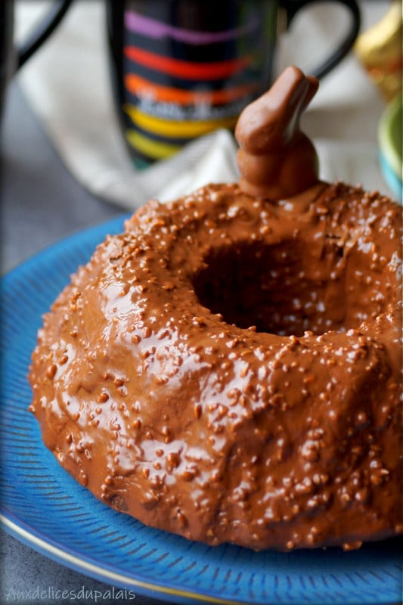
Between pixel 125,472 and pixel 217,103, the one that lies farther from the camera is pixel 217,103.
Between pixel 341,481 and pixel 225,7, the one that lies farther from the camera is pixel 225,7.
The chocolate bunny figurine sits 66.4cm from the camera.
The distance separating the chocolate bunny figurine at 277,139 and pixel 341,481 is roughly 17.2cm.
